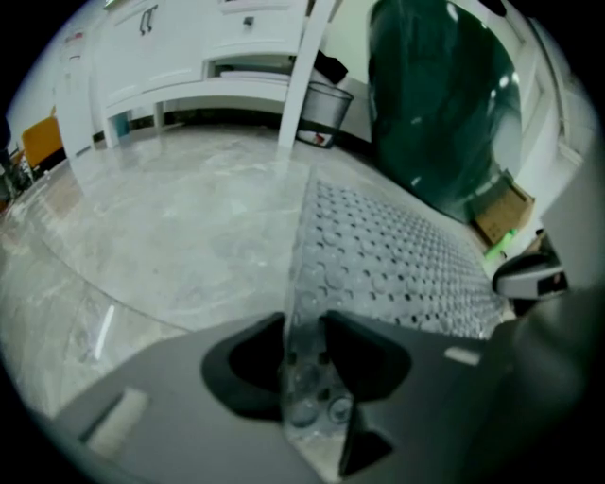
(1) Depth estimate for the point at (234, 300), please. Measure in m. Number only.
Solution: 0.106
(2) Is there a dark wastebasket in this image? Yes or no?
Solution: yes
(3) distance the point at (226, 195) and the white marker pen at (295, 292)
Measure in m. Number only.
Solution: no white marker pen visible
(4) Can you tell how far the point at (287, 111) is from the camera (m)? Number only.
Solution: 0.355
